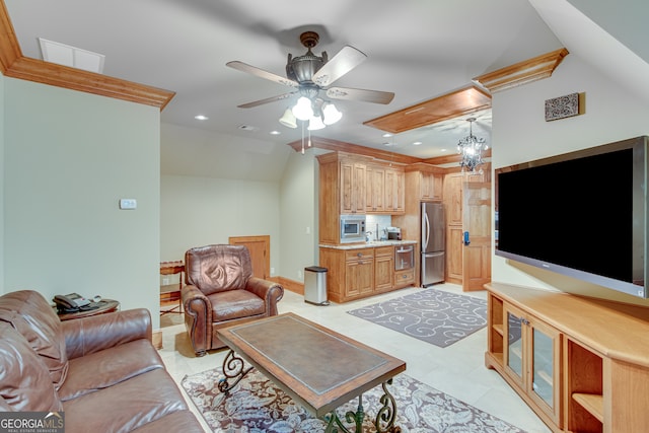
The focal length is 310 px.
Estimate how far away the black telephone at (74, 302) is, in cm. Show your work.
Opposite edges: (55, 304), (90, 300)
Actual size across the line of sight ≈ 29.8 cm
Size in the image = √((90 - 55)² + (304 - 300)²) = 35 px
Depth = focal length × actual size / size in the image = 310 × 29.8 / 35 = 263.9 cm
